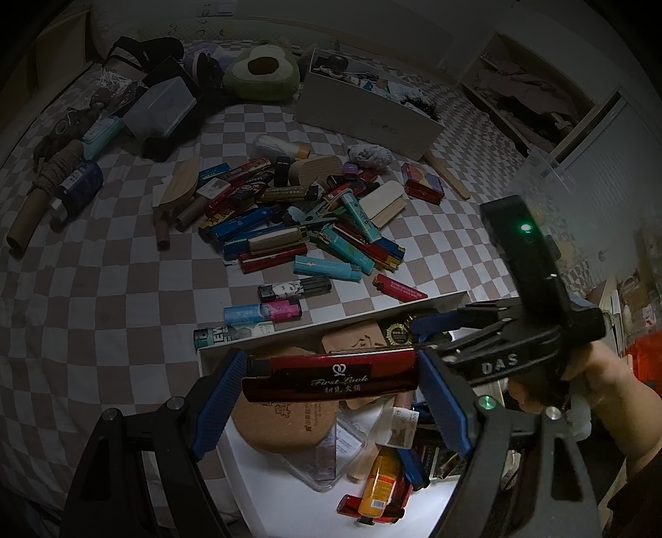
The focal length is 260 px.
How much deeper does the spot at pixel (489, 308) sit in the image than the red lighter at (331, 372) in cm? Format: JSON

{"value_cm": 8.6}

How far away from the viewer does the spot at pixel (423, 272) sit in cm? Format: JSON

{"value_cm": 34.9}

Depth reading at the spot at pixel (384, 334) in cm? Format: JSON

{"value_cm": 25.5}

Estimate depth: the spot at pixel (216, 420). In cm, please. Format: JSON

{"value_cm": 7.4}

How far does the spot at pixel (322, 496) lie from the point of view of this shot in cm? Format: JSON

{"value_cm": 18.2}

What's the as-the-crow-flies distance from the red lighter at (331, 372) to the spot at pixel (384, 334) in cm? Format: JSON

{"value_cm": 16.0}

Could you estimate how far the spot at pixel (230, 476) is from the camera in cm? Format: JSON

{"value_cm": 14.0}

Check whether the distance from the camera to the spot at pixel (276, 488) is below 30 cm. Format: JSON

{"value": true}

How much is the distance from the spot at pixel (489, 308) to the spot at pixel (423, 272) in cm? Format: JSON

{"value_cm": 16.2}

